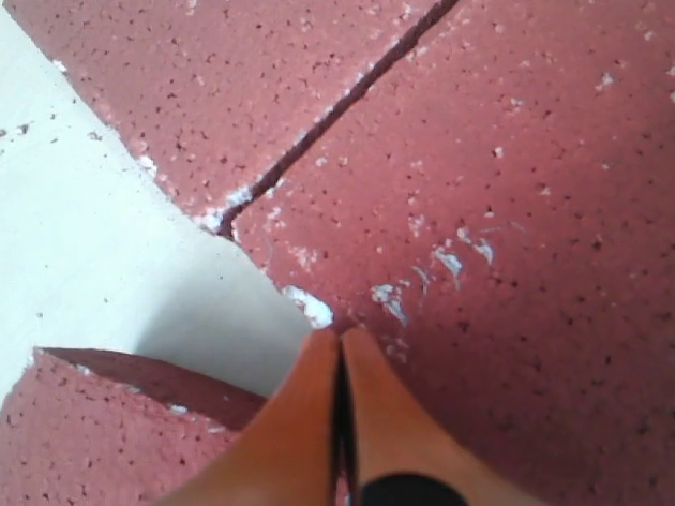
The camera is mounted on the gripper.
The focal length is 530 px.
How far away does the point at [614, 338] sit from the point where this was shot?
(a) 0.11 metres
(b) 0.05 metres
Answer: a
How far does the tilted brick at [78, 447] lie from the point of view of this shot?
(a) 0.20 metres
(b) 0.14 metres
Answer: b
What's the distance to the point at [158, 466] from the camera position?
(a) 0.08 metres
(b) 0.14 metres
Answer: b
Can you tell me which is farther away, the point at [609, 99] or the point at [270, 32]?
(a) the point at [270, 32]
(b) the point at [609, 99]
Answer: a
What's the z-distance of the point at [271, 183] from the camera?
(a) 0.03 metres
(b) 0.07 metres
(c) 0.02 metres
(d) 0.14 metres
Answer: d
